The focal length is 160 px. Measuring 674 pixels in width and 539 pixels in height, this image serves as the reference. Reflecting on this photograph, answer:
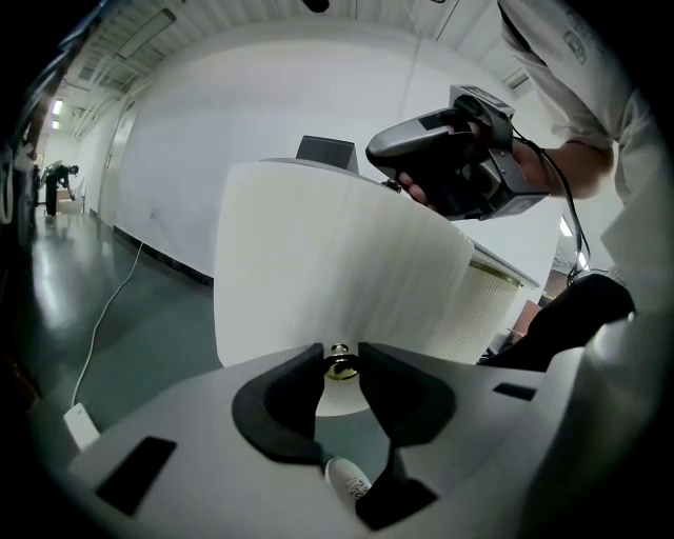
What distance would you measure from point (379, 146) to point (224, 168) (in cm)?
117.3

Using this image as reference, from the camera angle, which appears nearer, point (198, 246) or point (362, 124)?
point (362, 124)

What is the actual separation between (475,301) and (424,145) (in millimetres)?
678

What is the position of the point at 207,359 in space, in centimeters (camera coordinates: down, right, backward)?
(48.0, -67.2, -61.8)

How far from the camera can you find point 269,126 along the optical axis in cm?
75.1

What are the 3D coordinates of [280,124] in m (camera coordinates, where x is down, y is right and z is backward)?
(-0.875, -0.350, -0.747)

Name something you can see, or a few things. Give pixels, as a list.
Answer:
- small brass knob [340,362]

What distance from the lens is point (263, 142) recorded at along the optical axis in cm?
77.8

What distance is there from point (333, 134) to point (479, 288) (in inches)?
42.08

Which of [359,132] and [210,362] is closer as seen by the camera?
[210,362]

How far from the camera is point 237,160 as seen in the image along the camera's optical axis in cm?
80.8

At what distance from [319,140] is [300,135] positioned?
69.6cm

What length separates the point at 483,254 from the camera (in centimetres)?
37.1

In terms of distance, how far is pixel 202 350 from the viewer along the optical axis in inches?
25.09

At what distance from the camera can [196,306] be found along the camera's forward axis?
32.77 inches

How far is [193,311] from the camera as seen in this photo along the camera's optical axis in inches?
31.20

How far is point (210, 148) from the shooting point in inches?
31.06

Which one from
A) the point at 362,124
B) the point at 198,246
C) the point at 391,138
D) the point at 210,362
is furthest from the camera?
the point at 198,246
